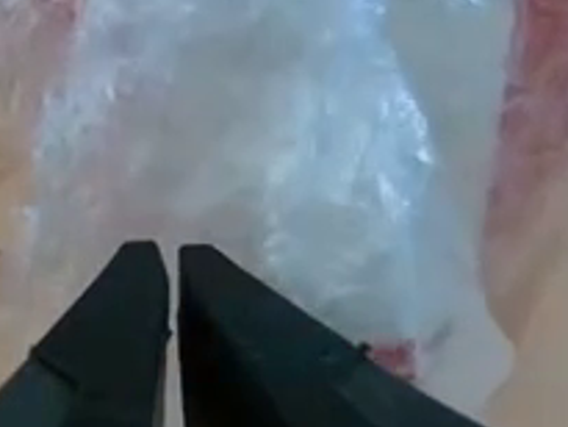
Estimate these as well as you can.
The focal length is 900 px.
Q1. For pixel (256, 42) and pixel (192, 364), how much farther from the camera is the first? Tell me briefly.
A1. Looks like 3 cm.

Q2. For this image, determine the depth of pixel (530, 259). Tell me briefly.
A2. Estimated at 20 cm.

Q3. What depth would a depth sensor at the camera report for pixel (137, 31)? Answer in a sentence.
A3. I'd say 12 cm.

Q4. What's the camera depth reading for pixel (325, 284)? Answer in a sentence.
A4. I'd estimate 11 cm.

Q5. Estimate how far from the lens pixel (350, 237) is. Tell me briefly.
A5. Close to 11 cm.

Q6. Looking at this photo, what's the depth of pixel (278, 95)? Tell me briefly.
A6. Roughly 12 cm.

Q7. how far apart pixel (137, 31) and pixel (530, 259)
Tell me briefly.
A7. About 11 cm apart.

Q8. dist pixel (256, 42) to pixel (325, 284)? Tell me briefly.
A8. Estimated: 3 cm.

